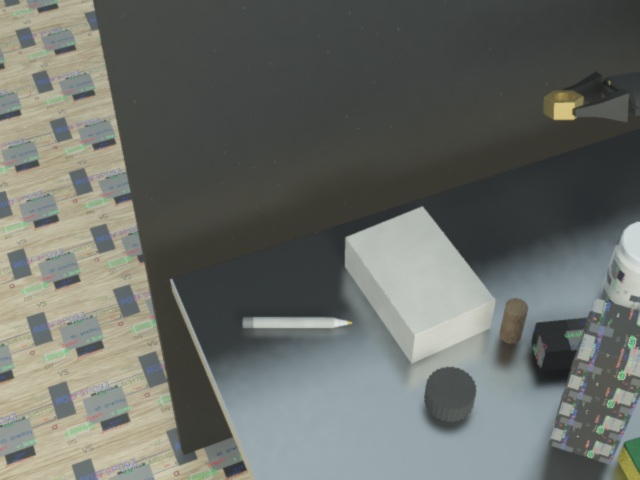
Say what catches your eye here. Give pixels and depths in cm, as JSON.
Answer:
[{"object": "marker", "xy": [293, 322], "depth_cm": 136.4}, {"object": "cap", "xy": [450, 394], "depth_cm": 127.9}]

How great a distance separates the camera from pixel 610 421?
118.8 cm

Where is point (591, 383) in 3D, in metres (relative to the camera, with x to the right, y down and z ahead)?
(0.288, 0.152, 1.150)

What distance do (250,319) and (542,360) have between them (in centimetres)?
36.4

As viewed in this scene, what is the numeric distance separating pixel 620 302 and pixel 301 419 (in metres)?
0.430

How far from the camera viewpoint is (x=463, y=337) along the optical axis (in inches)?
53.38

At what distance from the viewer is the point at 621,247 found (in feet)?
4.343

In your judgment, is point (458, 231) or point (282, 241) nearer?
point (458, 231)

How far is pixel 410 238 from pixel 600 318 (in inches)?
12.68

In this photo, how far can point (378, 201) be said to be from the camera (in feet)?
5.472

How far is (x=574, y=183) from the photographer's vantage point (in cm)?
153.4

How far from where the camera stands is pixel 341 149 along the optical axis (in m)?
1.545

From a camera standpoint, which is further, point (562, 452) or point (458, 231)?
point (458, 231)

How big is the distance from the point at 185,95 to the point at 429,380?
18.19 inches

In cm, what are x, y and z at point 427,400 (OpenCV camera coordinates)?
(12.8, 19.0, 128.7)

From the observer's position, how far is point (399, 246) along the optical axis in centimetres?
138.1

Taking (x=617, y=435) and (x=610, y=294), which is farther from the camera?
(x=610, y=294)

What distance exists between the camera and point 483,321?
4.433ft
